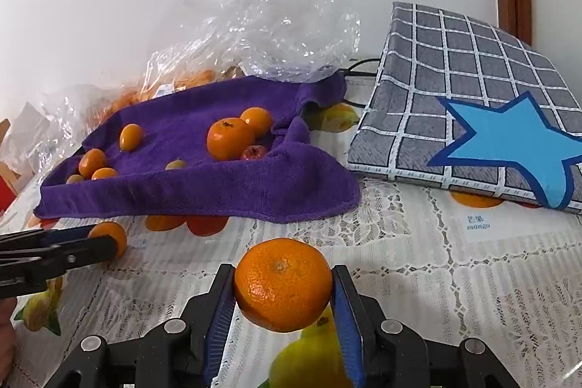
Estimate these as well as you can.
Operator: Pushing the mandarin @ [282, 289] away from the blue star: right or left, camera view?
Robot: left
Operator: Which direction, right or left in the image, do you nudge the mandarin @ [282, 289] to move it nearer the blue star?
Robot: right
Operator: If the gripper always grabs whichever remaining object is closest to the camera, would it grab the blue star later than the mandarin @ [282, 289]?
Robot: yes
